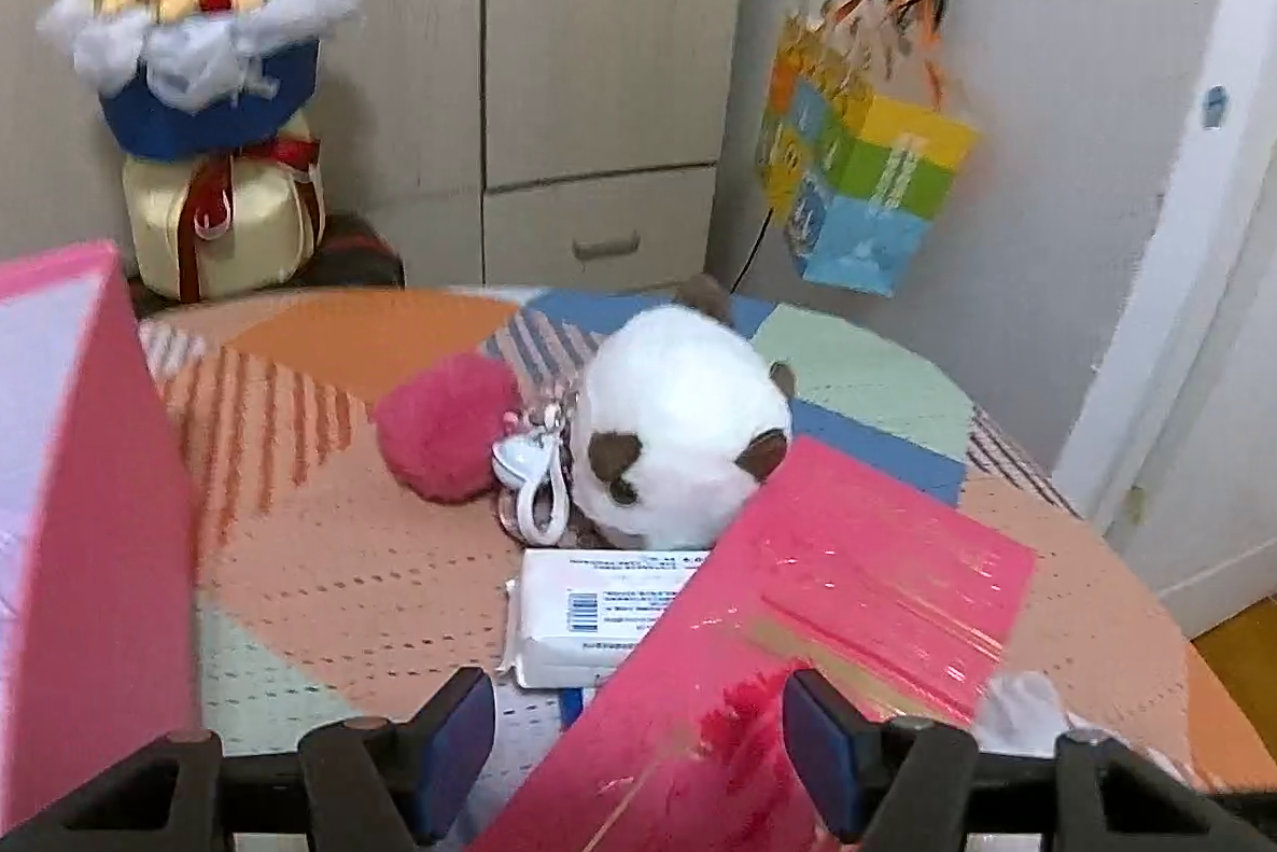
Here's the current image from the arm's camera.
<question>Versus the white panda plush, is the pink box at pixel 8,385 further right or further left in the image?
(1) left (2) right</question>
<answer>1</answer>
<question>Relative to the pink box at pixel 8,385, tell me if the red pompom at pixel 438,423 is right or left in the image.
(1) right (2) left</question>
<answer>1</answer>
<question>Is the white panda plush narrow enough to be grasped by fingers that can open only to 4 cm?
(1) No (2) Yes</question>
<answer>1</answer>
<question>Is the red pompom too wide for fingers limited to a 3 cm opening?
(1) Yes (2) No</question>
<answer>1</answer>
